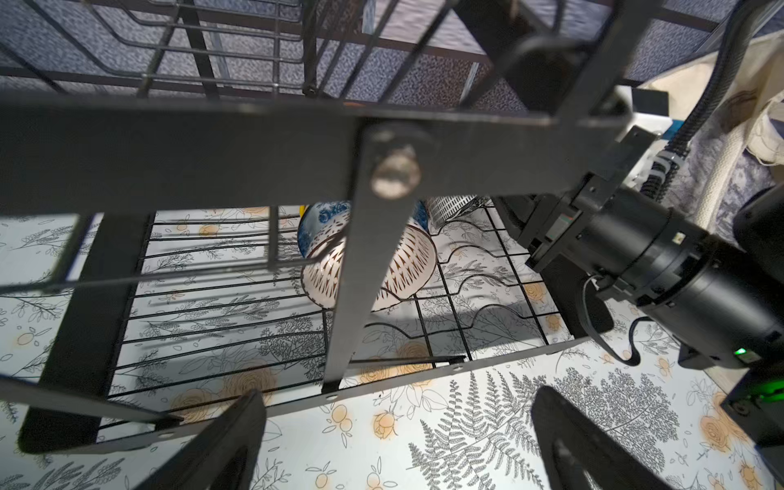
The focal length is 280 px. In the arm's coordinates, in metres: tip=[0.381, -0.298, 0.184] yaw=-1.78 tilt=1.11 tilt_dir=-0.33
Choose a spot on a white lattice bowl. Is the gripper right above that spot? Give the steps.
White lattice bowl: pixel (412, 266)
Where the gripper would land: (352, 433)
Offset right in the picture ≈ 0.041 m
Offset up in the picture ≈ 0.123 m
Picture right, in the arm's axes = (cos(yaw), sin(yaw)) = (cos(-1.78), sin(-1.78)) = (-0.208, -0.978)
Picture up, in the arm's axes = (-sin(yaw), cos(yaw)) = (0.978, -0.208)
Move = offset right * picture right + offset up * picture up = 0.041 * (-0.208, -0.978) + 0.123 * (0.978, -0.208) = (0.112, -0.066) m
New position = tip + move = (0.381, -0.298) + (0.112, -0.066) = (0.493, -0.364) m
Distance to move = sqrt(0.112^2 + (-0.066)^2) = 0.130 m
Lined up (within 0.02 m)? 0.130 >= 0.02, so no
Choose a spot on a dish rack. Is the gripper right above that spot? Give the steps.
Dish rack: pixel (303, 356)
Where the gripper would land: (352, 433)
Offset right in the picture ≈ -0.048 m
Offset up in the picture ≈ 0.054 m
Picture right, in the arm's axes = (cos(yaw), sin(yaw)) = (cos(-1.78), sin(-1.78)) = (-0.208, -0.978)
Picture up, in the arm's axes = (-sin(yaw), cos(yaw)) = (0.978, -0.208)
Move = offset right * picture right + offset up * picture up = -0.048 * (-0.208, -0.978) + 0.054 * (0.978, -0.208) = (0.063, 0.036) m
New position = tip + move = (0.381, -0.298) + (0.063, 0.036) = (0.444, -0.262) m
Distance to move = sqrt(0.063^2 + 0.036^2) = 0.073 m
Lined up (within 0.02 m)? 0.073 >= 0.02, so no
